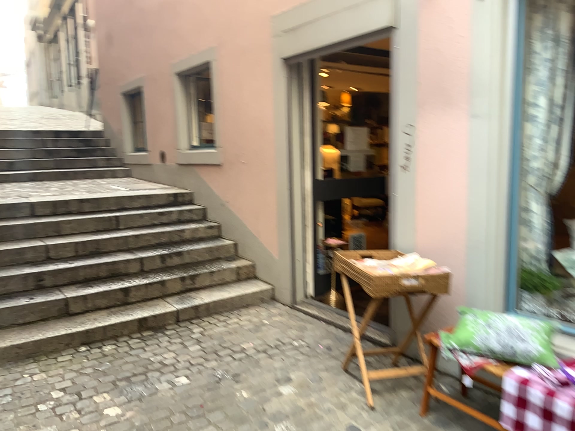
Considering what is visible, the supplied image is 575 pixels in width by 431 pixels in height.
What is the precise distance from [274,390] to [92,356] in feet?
4.43

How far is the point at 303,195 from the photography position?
4195 mm

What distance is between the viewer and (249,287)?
4375 millimetres

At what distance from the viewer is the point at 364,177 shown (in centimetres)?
485

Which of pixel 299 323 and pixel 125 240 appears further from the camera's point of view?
pixel 125 240

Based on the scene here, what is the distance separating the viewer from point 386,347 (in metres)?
3.36

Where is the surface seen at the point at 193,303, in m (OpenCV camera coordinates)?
(-0.75, 0.74, 4.03)

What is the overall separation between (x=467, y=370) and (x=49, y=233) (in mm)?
3973

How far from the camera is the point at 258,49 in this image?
4.42 m

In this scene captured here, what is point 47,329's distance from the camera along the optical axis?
138 inches

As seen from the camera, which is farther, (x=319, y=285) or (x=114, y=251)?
(x=114, y=251)

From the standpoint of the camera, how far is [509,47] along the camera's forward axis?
256 centimetres

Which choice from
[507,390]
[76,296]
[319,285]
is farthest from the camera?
[319,285]

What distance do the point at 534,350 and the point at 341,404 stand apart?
1.07m

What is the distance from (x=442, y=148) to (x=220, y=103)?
2.70 metres

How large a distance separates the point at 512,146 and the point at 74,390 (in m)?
2.91

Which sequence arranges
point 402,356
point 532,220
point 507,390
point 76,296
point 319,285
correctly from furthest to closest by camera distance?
1. point 319,285
2. point 76,296
3. point 402,356
4. point 532,220
5. point 507,390

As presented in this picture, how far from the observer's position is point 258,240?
472cm

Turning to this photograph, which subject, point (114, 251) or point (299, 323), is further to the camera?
point (114, 251)

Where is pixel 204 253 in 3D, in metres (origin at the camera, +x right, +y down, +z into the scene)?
(-0.78, 0.38, 4.78)

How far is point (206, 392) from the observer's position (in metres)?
2.82

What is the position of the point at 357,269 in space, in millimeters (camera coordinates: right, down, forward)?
(411, 297, 2650)

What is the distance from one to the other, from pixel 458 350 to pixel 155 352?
2.08m
